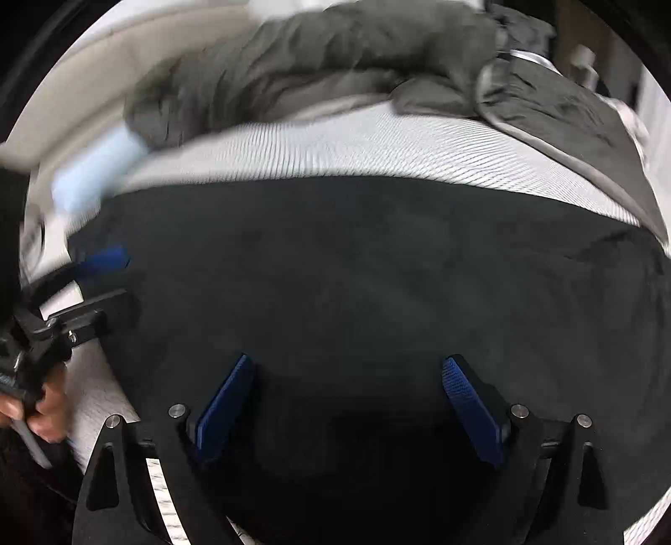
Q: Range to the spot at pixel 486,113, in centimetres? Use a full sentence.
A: The spot at pixel 486,113 appears at a camera distance of 37.9 cm.
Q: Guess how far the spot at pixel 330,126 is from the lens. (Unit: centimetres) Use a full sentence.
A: From where the picture was taken, the spot at pixel 330,126 is about 42.0 cm away.
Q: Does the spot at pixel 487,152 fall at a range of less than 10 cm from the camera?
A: No
